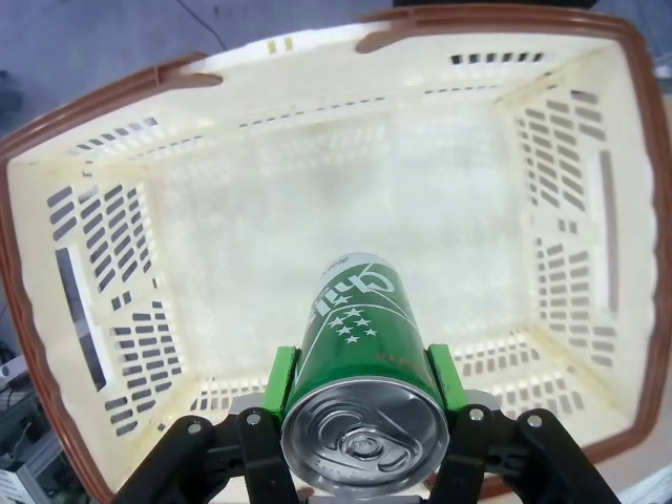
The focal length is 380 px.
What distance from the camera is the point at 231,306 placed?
37.1 cm

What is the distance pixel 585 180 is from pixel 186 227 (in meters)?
0.35

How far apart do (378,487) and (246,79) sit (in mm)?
185

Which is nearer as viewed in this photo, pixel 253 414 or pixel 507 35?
pixel 253 414

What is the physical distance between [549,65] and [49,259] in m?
0.35

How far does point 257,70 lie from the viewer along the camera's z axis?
0.535 feet

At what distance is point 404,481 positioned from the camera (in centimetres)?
10.6

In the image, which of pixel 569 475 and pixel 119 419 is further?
pixel 119 419

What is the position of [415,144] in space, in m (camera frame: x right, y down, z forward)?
(0.075, -0.106, 0.336)

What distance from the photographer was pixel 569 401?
8.90 inches

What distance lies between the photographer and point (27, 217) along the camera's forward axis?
18.1cm

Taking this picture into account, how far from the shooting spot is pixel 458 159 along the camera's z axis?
0.34 m

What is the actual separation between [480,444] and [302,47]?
0.528 feet

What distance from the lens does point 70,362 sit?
0.20 m

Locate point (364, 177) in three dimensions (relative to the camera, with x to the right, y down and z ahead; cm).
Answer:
(2.8, -7.5, 34.4)

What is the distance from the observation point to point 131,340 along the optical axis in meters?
0.28

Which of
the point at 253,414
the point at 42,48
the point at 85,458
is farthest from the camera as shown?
the point at 42,48

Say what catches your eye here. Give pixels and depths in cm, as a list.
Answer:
- Shopping basket (314, 200): 35.0 cm
- green can (363, 372): 10.0 cm
